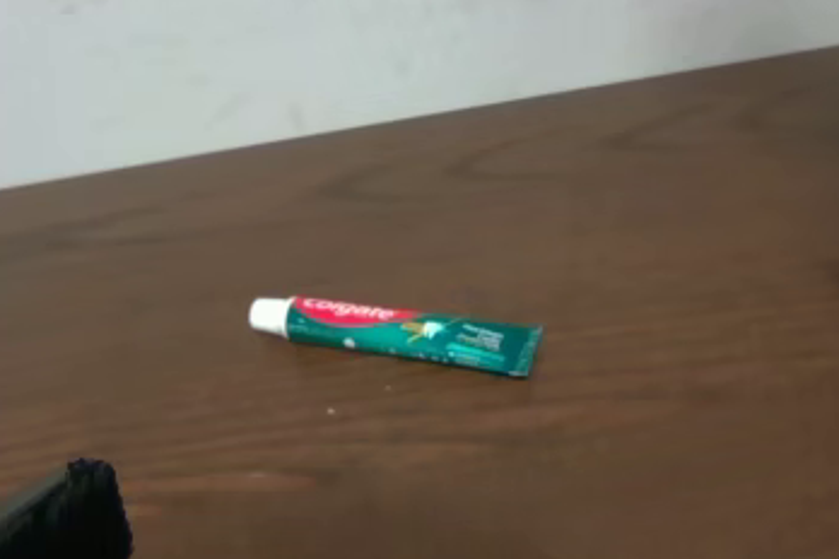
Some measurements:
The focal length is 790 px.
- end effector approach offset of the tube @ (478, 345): 9.0 inches
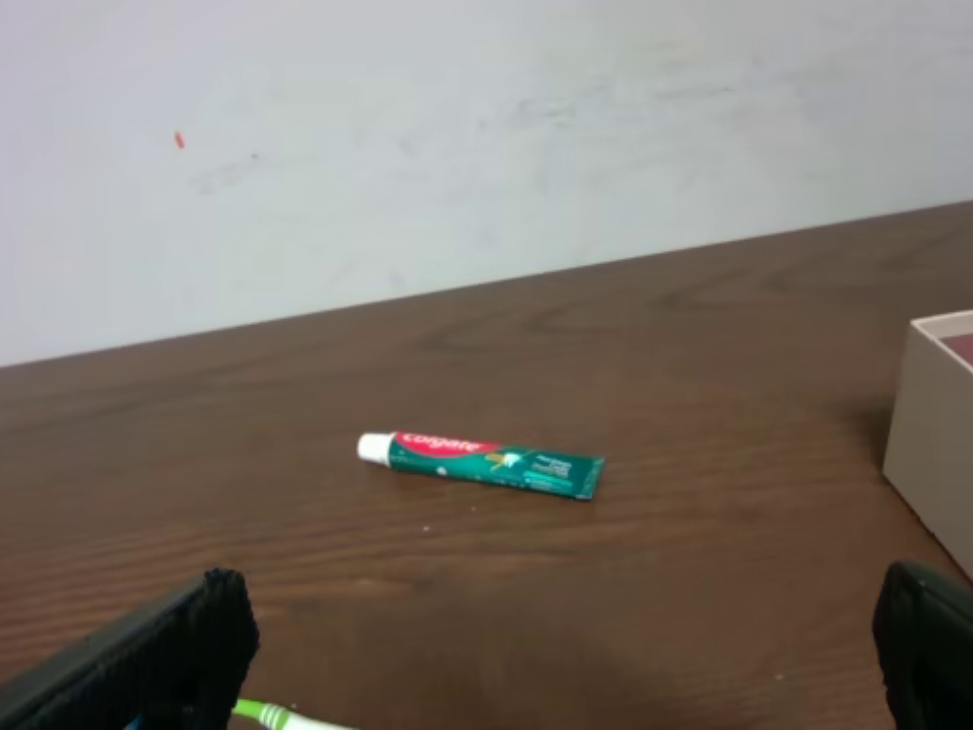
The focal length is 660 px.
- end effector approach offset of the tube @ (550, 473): 9.0 inches
